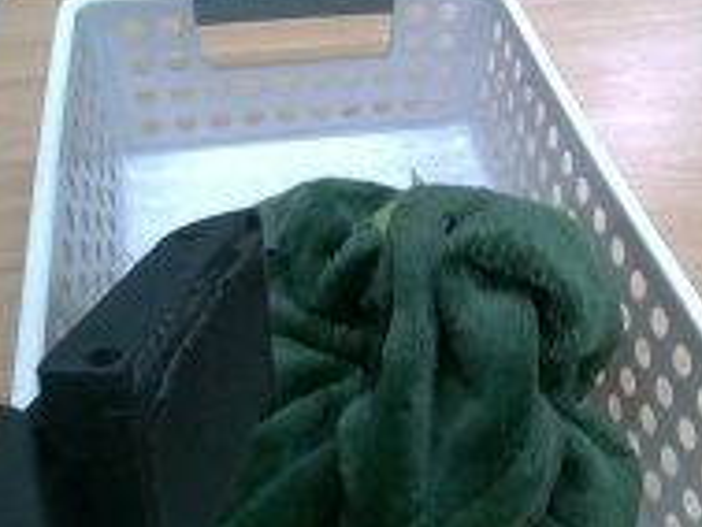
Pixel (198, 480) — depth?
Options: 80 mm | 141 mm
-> 80 mm
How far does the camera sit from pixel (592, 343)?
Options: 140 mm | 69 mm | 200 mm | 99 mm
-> 200 mm
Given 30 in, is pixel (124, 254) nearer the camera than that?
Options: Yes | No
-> Yes
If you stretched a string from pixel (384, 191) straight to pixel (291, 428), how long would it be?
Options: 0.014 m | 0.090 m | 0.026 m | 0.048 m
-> 0.090 m
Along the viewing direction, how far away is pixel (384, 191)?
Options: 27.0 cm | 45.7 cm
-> 27.0 cm
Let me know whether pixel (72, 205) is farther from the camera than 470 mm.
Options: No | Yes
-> No
